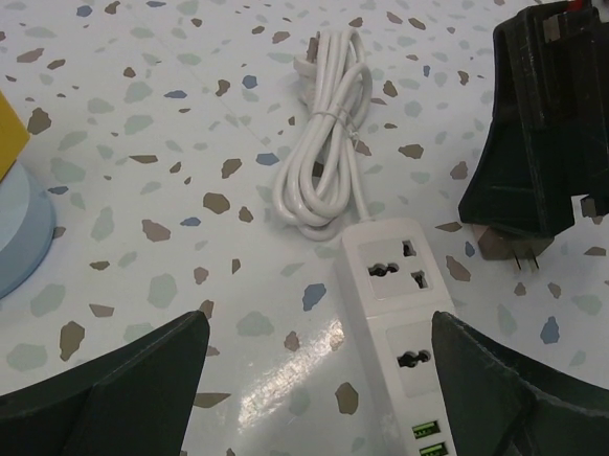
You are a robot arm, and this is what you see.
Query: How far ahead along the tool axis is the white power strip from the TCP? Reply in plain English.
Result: The approach depth from the fingertips to the white power strip is about 5.1 centimetres.
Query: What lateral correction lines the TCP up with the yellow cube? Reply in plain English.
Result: Compared with the fingertips, the yellow cube sits off to the side by 16.7 centimetres left.
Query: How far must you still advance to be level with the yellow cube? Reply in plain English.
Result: Only counting the approach direction, the yellow cube is forward of the fingertip plane by 11.5 centimetres.
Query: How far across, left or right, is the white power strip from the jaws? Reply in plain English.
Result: The lateral offset of the white power strip from the gripper fingertips is 3.5 centimetres right.
